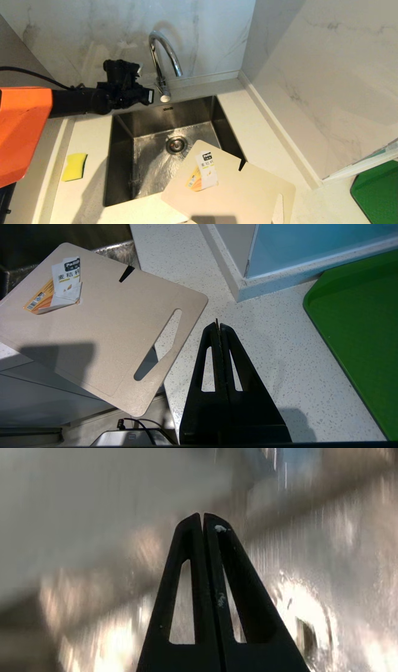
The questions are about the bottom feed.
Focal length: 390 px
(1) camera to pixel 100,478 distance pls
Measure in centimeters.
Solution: 25.2
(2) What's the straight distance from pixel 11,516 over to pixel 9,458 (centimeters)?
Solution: 4.4
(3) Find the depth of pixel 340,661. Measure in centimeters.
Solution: 43.6
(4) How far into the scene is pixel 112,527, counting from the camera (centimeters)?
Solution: 24.1
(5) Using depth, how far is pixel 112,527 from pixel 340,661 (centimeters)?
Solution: 31.2
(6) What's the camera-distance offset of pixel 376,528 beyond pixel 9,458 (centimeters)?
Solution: 18.8
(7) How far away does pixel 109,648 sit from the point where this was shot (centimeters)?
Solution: 43.8
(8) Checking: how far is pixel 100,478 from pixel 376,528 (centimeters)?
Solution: 32.9
